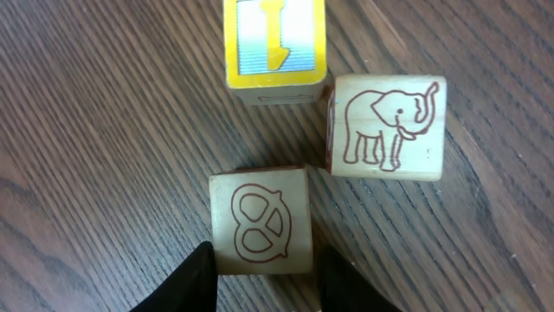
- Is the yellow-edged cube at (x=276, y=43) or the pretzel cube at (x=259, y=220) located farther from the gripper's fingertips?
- The yellow-edged cube.
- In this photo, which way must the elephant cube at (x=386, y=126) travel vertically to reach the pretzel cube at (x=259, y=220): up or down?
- Down.
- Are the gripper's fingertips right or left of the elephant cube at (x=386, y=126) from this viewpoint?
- Left.
